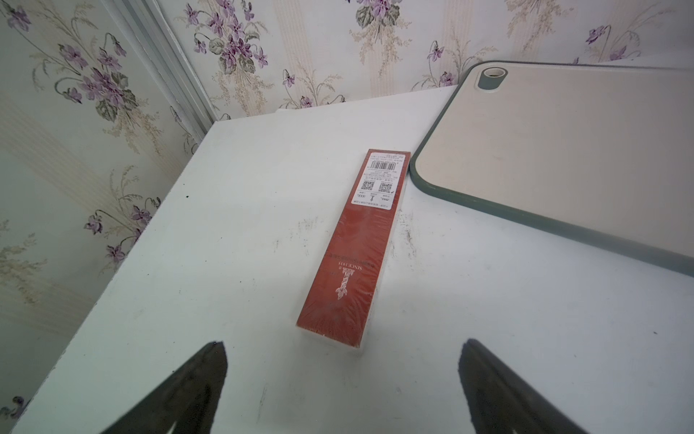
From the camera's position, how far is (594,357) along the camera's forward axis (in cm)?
13.9

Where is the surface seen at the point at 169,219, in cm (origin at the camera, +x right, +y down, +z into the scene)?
(-20.9, 0.6, 29.1)

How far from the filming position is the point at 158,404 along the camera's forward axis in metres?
0.064

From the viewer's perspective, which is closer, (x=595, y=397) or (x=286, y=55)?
(x=595, y=397)

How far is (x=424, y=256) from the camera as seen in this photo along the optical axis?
0.199 m

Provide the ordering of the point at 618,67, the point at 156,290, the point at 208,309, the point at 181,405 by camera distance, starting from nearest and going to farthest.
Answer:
the point at 181,405, the point at 208,309, the point at 156,290, the point at 618,67

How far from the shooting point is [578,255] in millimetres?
175

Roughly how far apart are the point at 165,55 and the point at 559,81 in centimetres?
57.1

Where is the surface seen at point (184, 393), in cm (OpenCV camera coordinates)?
(-4.7, 5.0, 7.2)

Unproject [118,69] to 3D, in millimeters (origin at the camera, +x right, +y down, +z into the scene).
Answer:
(-310, -185, 331)

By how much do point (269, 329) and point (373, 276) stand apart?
0.087 metres

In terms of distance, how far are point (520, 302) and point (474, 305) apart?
0.029 metres

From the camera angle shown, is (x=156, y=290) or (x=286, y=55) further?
(x=286, y=55)

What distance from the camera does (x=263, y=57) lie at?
1.267 ft

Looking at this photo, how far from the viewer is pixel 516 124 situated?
28.1 cm

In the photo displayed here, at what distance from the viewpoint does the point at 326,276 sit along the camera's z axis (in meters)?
0.196

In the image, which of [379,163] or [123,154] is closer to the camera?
[379,163]

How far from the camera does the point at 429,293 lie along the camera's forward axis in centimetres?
17.9

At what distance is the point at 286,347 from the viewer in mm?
174

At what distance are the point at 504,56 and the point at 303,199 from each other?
0.362 meters

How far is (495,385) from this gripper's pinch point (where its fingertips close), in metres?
0.051

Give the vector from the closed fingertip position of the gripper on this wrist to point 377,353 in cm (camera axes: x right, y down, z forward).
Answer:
(2.2, 3.6, 6.6)

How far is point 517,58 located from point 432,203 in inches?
11.82

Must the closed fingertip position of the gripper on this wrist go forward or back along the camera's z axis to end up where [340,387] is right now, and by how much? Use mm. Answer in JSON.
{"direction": "forward", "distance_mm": 58}

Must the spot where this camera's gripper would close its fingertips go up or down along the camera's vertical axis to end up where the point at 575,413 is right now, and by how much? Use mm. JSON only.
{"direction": "down", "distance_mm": 47}

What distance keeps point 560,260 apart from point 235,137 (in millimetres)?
420

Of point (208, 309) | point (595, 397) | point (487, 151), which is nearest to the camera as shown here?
point (595, 397)
